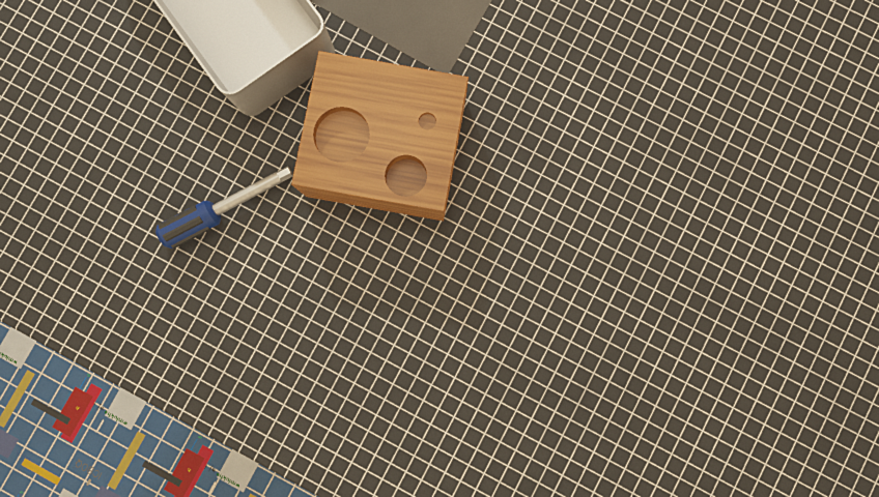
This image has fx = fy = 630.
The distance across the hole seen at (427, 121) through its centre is 13 mm.
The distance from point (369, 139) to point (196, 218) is 146 mm.
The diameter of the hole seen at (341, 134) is 41 mm.
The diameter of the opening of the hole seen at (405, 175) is 30 mm.
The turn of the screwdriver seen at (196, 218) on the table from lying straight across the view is 28 deg.
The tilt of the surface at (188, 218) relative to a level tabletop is 7 deg.
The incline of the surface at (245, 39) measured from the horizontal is 0 deg.
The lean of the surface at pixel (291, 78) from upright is 0 deg.
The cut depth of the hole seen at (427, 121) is 4 mm.
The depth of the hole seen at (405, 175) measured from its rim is 13 mm.
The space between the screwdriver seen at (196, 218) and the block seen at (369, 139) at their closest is 10 mm.
